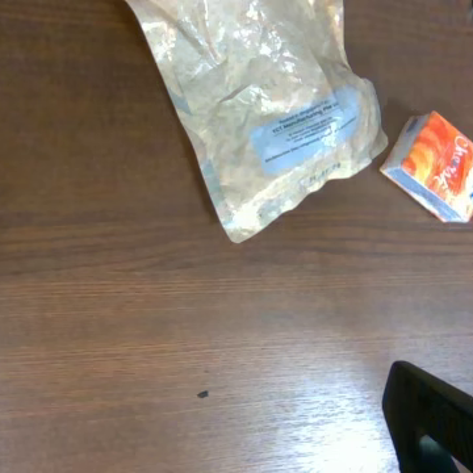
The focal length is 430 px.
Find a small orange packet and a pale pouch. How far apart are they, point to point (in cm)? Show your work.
Small orange packet: at (438, 166), depth ≈ 30.9 cm
Pale pouch: at (275, 104), depth ≈ 28.5 cm
Difference in the image plane ≈ 13.0 cm
Depth difference = 30.9 - 28.5 = 2.4 cm
Total distance = √(difference in the image plane² + depth difference²) = √(13.0² + 2.4²) = 13.2 cm
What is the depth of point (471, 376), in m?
0.363
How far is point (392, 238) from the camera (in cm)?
34.1
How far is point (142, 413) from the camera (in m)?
0.316
